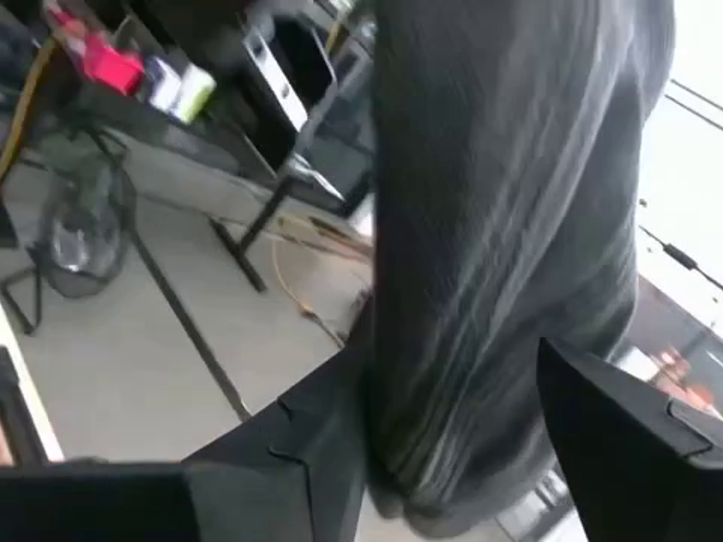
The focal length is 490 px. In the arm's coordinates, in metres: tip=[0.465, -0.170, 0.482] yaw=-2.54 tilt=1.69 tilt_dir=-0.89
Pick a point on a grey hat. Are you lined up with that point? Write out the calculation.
Grey hat: at (508, 226)
Spot straight below the gripper: (466, 353)
Error right in the image ≈ -0.013 m (measured in the arm's xy plane; from this camera angle, the point appears right of the landing spot)
Error up in the image ≈ -0.012 m (measured in the arm's xy plane; from this camera angle, the point appears above the landing spot)
Image right, in the arm's axes = (cos(yaw), sin(yaw)) = (cos(-2.54), sin(-2.54)) = (-0.824, -0.566)
Image up, in the arm's axes = (-sin(yaw), cos(yaw)) = (0.566, -0.824)
Move = error right × image right + error up × image up = -0.013 × (-0.824, -0.566) + (-0.012) × (0.566, -0.824) = (0.004, 0.017) m
Target = tip + move = (0.465, -0.170) + (0.004, 0.017) = (0.469, -0.153) m
Length of the move = √(0.004² + 0.017²) = 0.017 m
Lined up (within 0.02 m)? 0.017 < 0.02, so yes
